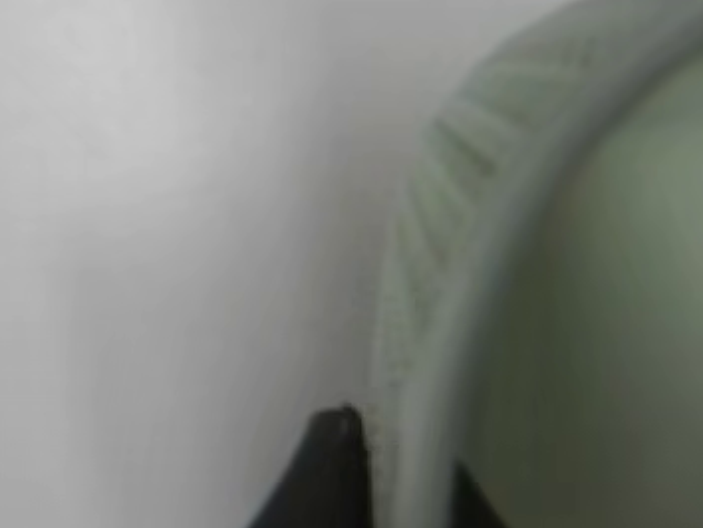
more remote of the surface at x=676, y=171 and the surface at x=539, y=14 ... surface at x=539, y=14
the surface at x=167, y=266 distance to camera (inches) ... 8
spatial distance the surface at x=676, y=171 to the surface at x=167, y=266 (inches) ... 4
